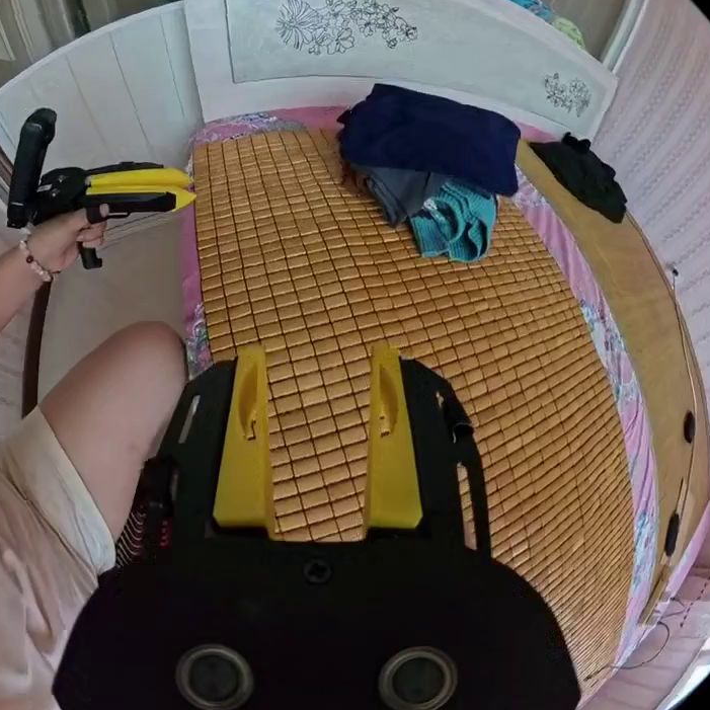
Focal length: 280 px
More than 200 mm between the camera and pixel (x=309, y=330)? yes
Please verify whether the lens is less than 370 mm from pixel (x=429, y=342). no
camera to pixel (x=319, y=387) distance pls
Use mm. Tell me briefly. Pixel (x=319, y=387) sits about 480 mm away.
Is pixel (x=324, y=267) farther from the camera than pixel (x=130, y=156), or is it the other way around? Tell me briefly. Pixel (x=130, y=156) is further.
